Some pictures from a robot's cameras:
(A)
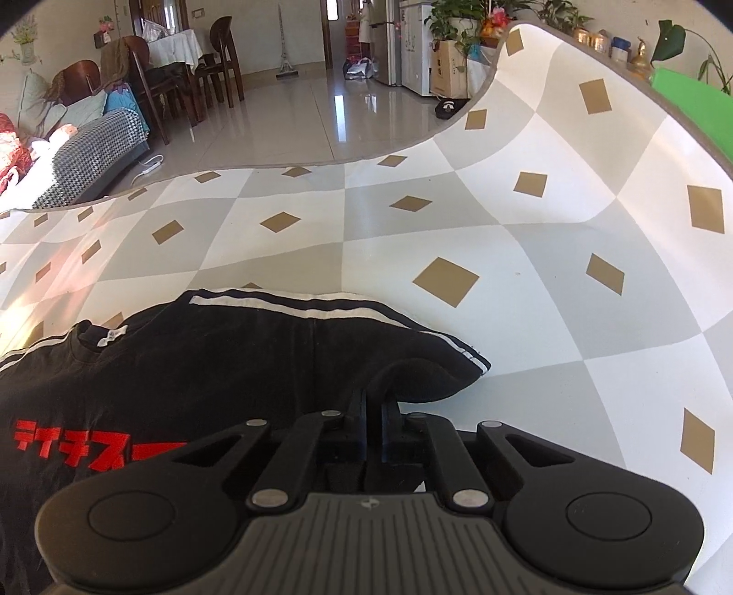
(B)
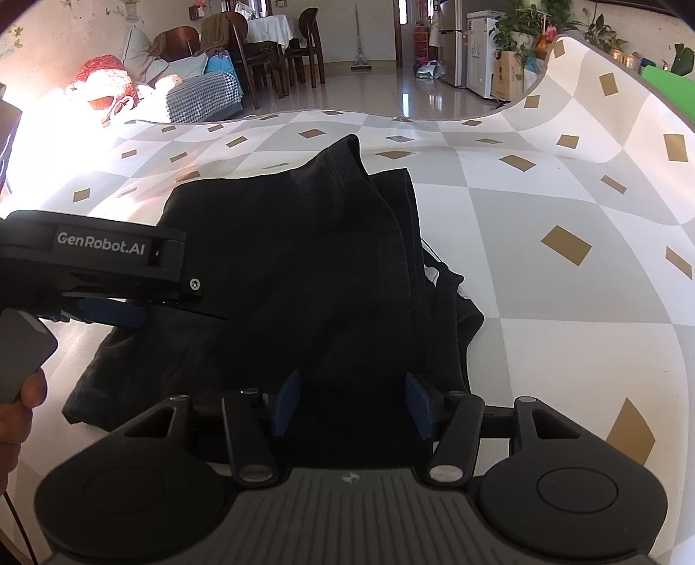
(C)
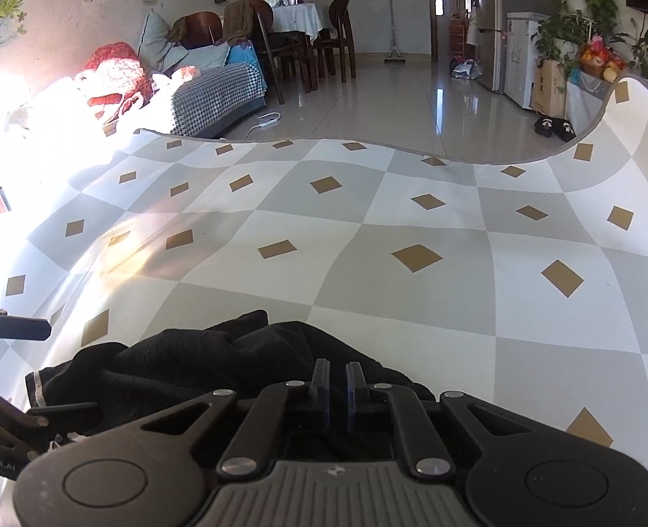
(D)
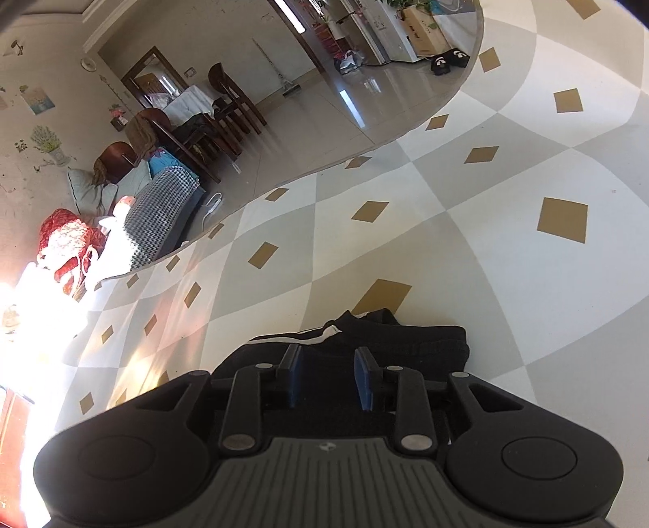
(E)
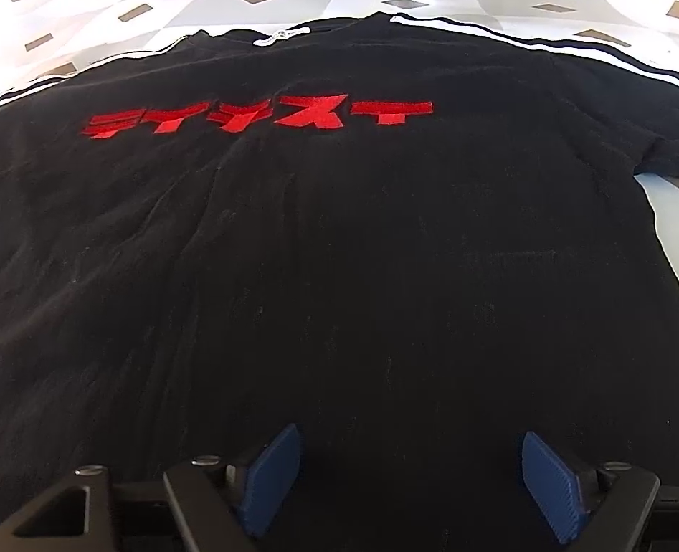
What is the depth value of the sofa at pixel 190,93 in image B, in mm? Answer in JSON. {"estimate_mm": 1324}
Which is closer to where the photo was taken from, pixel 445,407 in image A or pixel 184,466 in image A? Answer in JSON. {"estimate": "pixel 184,466 in image A"}
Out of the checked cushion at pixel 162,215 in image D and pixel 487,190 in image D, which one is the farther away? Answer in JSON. {"estimate": "checked cushion at pixel 162,215 in image D"}
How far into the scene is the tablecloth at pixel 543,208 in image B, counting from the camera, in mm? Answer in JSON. {"estimate_mm": 291}
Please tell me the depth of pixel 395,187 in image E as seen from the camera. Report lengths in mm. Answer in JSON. {"estimate_mm": 237}
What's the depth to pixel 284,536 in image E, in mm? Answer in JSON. {"estimate_mm": 136}
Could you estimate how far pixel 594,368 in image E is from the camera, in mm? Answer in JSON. {"estimate_mm": 164}
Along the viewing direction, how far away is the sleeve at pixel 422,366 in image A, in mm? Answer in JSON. {"estimate_mm": 197}
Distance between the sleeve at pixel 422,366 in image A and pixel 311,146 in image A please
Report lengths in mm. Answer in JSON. {"estimate_mm": 1500}
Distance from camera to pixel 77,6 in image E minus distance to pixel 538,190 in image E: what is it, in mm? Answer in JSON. {"estimate_mm": 474}
